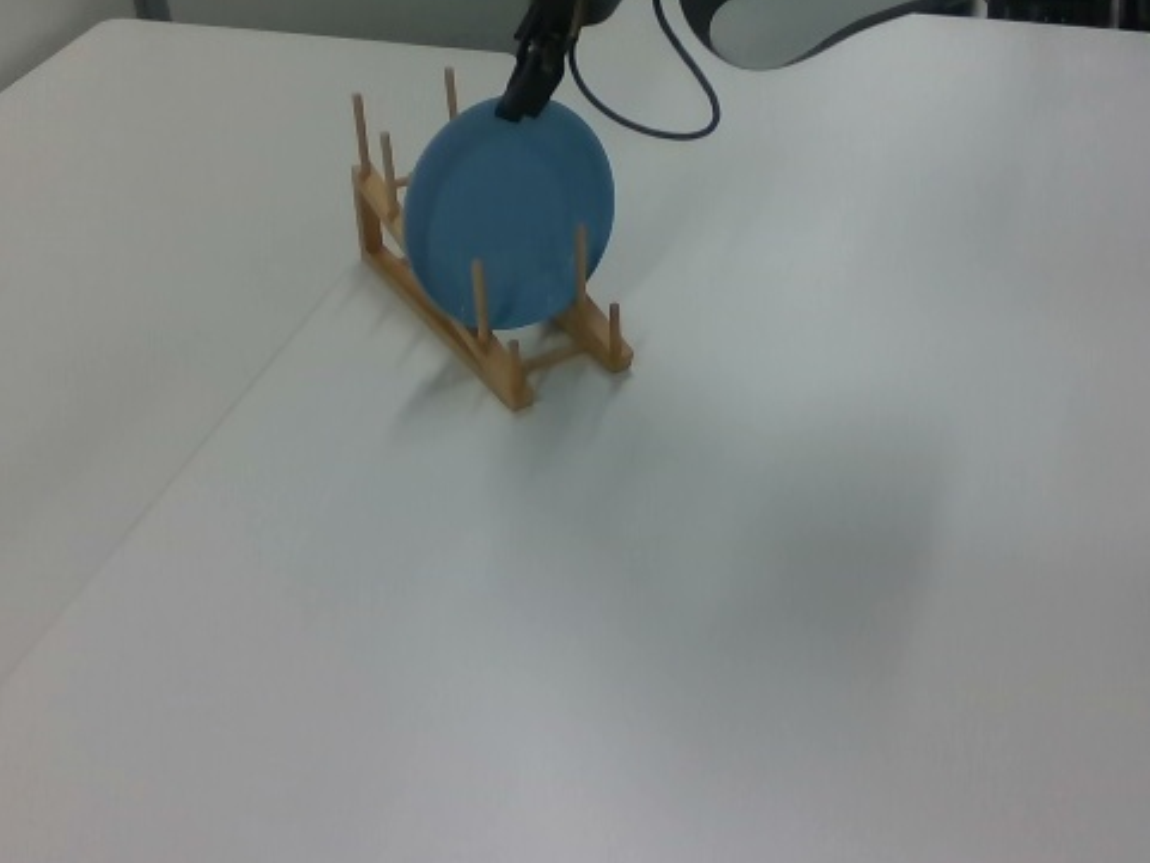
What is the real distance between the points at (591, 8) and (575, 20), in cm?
1.8
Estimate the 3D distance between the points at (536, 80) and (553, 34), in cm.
3.6
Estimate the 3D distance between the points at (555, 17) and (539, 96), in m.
0.062
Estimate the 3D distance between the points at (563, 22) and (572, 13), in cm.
1.3
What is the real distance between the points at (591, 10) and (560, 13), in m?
0.023
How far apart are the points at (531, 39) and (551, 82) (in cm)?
5.2
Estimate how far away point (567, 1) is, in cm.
104.3
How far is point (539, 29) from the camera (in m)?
1.087
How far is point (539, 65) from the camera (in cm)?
106.6
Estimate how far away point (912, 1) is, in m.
0.879
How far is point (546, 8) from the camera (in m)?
1.058
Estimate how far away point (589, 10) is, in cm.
104.8
